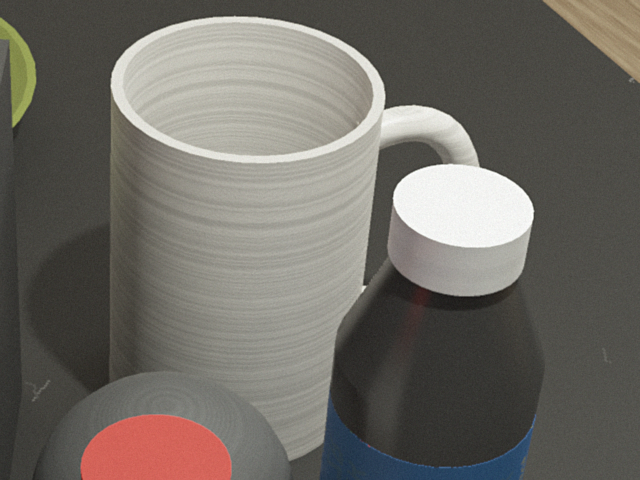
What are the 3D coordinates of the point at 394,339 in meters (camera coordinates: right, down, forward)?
(0.016, 0.022, 0.366)

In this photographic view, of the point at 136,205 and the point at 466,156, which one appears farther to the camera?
the point at 466,156

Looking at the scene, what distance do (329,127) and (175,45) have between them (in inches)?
1.96

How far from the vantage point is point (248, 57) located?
1.573 ft

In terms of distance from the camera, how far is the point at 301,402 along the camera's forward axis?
0.474 m

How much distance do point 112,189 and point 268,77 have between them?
5.9 cm

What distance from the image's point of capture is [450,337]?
36.1 centimetres

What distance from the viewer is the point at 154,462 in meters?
0.339

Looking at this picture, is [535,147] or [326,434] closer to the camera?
[326,434]

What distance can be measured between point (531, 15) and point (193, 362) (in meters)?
0.307

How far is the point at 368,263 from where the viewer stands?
56.4 cm

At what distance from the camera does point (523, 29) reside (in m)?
0.699

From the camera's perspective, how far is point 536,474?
0.490 m

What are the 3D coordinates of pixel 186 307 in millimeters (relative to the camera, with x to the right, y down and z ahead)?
(-35, 18, 448)

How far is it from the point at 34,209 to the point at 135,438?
0.793 ft

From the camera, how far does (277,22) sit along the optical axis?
47.4cm

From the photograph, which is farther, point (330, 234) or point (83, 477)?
point (330, 234)
